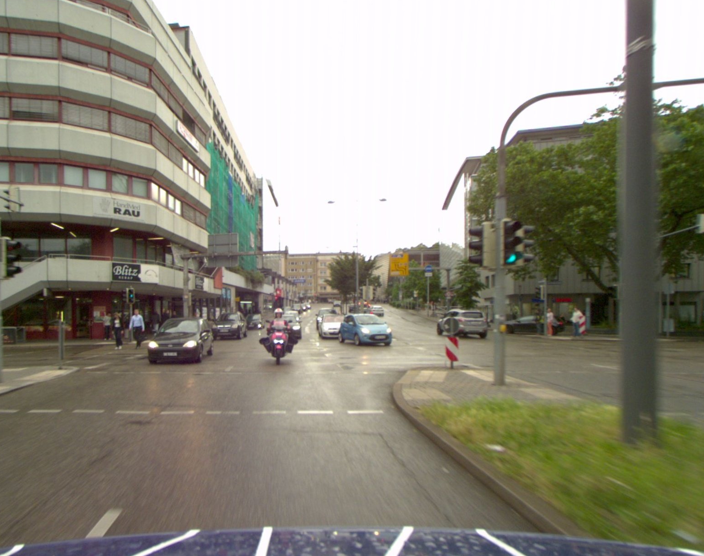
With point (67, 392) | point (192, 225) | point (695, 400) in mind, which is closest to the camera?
point (67, 392)

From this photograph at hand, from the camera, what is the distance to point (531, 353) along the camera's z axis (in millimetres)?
16907

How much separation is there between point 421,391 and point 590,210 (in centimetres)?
2476

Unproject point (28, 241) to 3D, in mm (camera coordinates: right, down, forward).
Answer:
(-22085, -2693, 24758)

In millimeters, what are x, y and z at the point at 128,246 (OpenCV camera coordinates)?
(-14211, -2098, 24279)

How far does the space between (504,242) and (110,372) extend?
9.99 metres

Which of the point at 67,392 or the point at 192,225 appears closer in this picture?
the point at 67,392

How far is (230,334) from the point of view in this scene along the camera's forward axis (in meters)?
23.6

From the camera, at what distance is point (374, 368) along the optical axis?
1200 centimetres

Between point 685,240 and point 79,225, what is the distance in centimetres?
4320

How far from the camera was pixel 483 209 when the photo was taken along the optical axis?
4165 cm

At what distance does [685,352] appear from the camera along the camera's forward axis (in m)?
18.2

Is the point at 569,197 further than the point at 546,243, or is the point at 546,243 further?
the point at 546,243

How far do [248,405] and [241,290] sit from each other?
58.2 meters

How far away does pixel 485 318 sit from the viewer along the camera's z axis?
24.8 metres

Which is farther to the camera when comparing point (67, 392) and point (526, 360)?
point (526, 360)

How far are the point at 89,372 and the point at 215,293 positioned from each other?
24809 mm

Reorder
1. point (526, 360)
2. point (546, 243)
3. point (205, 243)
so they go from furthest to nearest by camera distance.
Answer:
1. point (546, 243)
2. point (205, 243)
3. point (526, 360)

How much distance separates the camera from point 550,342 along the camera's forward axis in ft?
78.2

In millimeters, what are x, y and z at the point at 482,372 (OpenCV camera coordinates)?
(3215, 2512, 11532)

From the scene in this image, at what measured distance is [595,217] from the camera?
1131 inches

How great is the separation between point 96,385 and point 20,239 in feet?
73.3

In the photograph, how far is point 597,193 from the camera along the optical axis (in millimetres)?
30776
